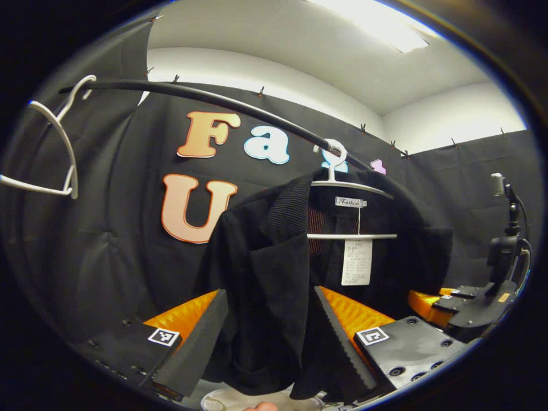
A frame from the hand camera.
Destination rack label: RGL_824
Operator: Of the black rail at [225, 103] and pixel [207, 297], which is a longer way from the camera? Answer in a sentence.
Robot: The black rail at [225, 103] is farther.
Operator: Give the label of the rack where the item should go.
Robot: RGL_824
Operator: Depth of pixel [213, 182] from the viewer? Answer in a sentence.
Robot: Pixel [213, 182] sits about 786 millimetres away.
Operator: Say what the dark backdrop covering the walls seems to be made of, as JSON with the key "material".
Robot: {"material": "fabric"}
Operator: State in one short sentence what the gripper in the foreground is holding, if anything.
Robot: The gripper's jaws are open and don't appear to be holding anything.
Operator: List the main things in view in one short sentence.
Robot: There is a dark jacket with a white tag, white hangers, a black rail, colourful letters, a ceiling light and orange-and-black gripper jaws.
